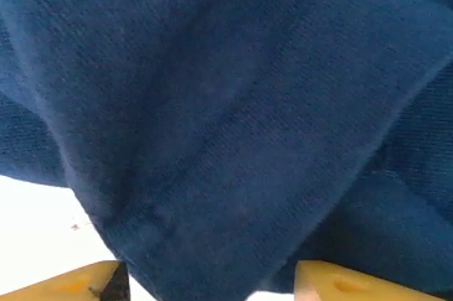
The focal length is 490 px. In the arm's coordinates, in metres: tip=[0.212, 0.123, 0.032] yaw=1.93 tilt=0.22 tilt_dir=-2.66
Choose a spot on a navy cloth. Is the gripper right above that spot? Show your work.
Navy cloth: at (212, 57)
Where the gripper would land: (212, 284)
Gap right in the picture ~ 0.000 m
Gap up in the picture ~ 0.044 m
Picture right, in the arm's axes = (cos(yaw), sin(yaw)) = (cos(1.93), sin(1.93)) = (-0.352, 0.936)
Picture up, in the arm's axes = (-sin(yaw), cos(yaw)) = (-0.936, -0.352)
Move = gap right * picture right + gap up * picture up = 0.000 * (-0.352, 0.936) + 0.044 * (-0.936, -0.352) = (-0.041, -0.015) m
Target = tip + move = (0.212, 0.123) + (-0.041, -0.015) = (0.171, 0.108) m
Distance to move = sqrt((-0.041)**2 + (-0.015)**2) = 0.044 m
Lined up (within 0.02 m)? 0.044 >= 0.02, so no
